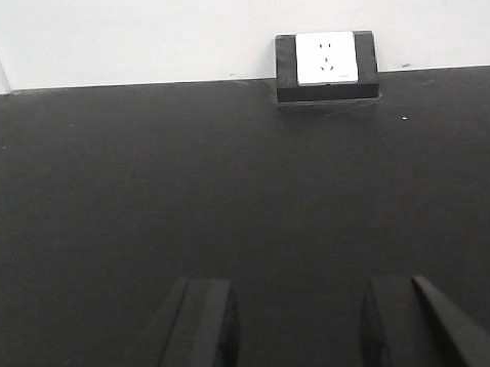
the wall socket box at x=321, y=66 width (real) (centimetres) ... 14.6
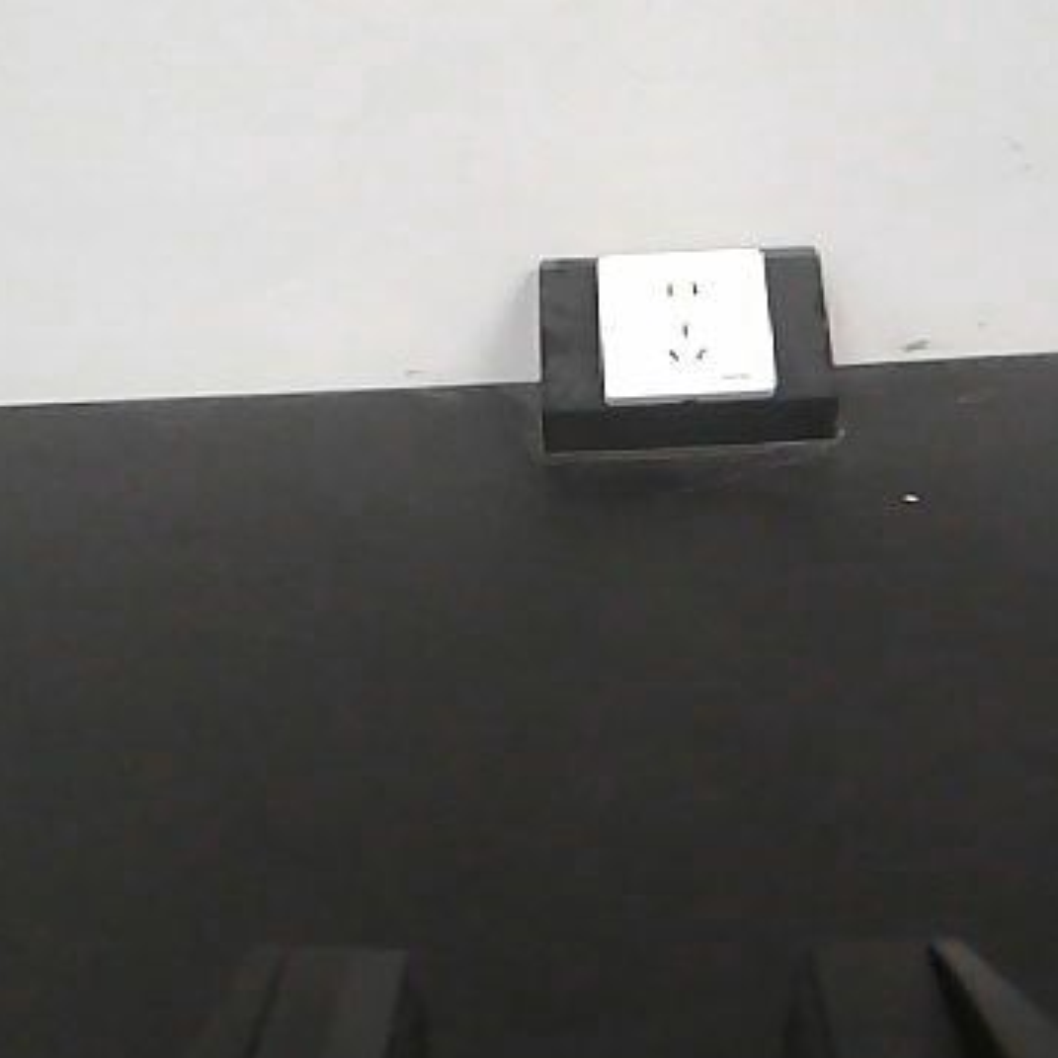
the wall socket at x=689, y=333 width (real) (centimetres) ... 8.6
